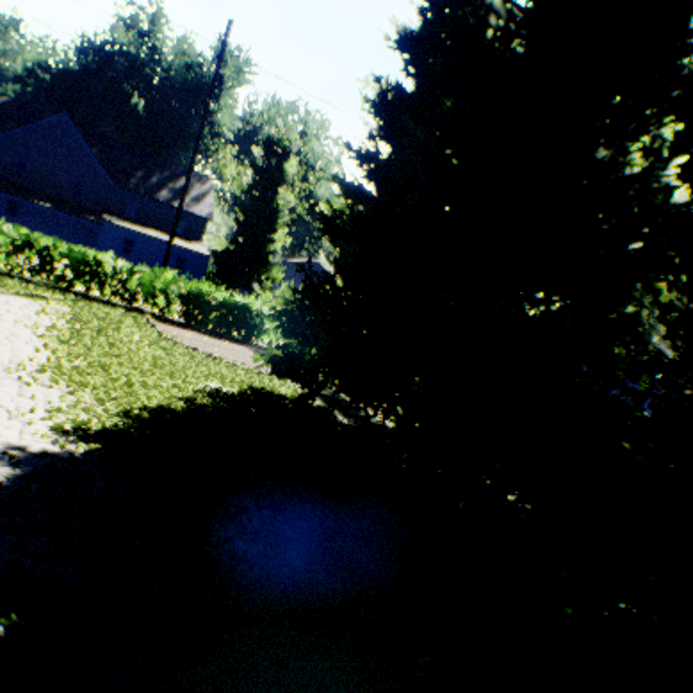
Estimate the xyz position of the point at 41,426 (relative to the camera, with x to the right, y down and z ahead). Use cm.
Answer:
(-423, 111, 734)

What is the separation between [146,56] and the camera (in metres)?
67.9

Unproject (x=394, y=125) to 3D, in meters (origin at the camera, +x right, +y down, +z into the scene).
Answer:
(0.99, -5.08, 14.52)

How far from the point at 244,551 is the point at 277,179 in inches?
1902

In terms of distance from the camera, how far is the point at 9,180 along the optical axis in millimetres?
50654

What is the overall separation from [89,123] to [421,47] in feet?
198

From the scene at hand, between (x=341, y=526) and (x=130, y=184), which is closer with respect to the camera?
(x=341, y=526)

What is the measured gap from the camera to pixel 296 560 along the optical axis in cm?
620

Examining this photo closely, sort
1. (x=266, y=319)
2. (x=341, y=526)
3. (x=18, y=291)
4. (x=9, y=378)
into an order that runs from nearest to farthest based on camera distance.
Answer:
(x=341, y=526) → (x=9, y=378) → (x=18, y=291) → (x=266, y=319)

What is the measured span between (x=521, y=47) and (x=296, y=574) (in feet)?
33.5

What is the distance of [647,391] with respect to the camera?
8.53 meters

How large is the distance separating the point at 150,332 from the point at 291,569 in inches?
576

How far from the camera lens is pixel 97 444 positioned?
23.8 feet

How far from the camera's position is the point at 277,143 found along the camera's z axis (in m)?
50.1

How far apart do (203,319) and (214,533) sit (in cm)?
1933

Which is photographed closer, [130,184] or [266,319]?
[266,319]

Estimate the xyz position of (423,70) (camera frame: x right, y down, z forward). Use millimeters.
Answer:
(1486, -5750, 13357)

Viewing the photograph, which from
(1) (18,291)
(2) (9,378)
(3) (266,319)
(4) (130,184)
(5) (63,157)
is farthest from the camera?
(4) (130,184)

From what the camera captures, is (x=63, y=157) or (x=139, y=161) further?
(x=139, y=161)

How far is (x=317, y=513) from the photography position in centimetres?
779

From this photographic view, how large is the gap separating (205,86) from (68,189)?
21.8 meters

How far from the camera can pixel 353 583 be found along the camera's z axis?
609cm

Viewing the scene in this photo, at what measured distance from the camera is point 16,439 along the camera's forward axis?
664cm
